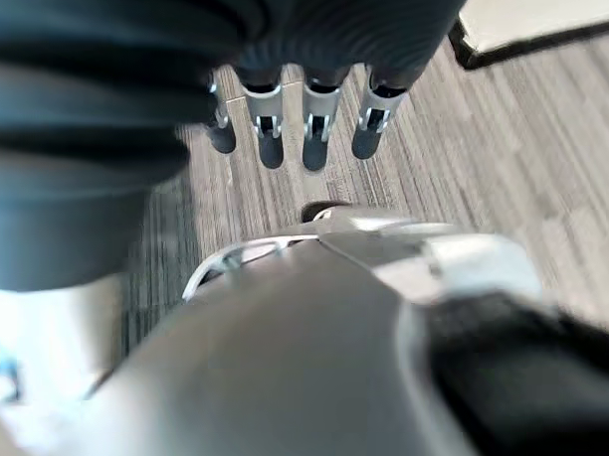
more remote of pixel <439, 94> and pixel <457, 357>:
Pixel <439, 94>.
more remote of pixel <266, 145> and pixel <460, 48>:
Pixel <460, 48>.
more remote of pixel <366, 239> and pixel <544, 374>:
Pixel <366, 239>.
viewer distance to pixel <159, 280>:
0.617 m.
